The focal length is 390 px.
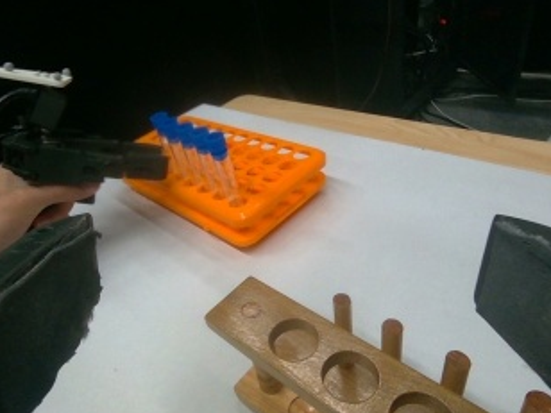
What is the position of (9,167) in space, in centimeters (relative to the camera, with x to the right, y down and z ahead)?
(-21.9, -3.2, 30.3)

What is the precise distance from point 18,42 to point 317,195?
915 millimetres

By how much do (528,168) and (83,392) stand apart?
0.462m

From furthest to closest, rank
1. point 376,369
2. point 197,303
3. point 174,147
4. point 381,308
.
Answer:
point 174,147 → point 197,303 → point 381,308 → point 376,369

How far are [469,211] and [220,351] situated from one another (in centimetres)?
24.5

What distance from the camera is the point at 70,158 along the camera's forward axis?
30.9 cm

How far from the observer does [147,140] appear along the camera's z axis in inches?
19.10

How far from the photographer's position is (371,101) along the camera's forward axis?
5.343 ft

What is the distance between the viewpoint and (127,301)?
33.1cm

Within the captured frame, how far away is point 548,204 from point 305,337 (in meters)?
0.277

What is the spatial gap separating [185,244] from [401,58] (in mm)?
1476

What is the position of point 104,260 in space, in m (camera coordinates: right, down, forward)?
(-0.173, 0.054, 0.381)

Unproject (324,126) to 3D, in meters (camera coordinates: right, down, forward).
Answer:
(0.071, -0.118, 0.579)

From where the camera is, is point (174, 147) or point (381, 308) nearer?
point (381, 308)

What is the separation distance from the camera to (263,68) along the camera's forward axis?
1.686 metres

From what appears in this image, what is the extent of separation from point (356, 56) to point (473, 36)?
712 millimetres

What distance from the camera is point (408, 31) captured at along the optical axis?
68.50 inches

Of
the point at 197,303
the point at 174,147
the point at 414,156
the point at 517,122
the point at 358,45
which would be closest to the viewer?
the point at 197,303

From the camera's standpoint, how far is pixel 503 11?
1.537 metres

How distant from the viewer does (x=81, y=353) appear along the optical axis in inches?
11.49

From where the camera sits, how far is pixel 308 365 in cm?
16.6

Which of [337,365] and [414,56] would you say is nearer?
[337,365]

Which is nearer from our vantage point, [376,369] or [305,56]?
[376,369]
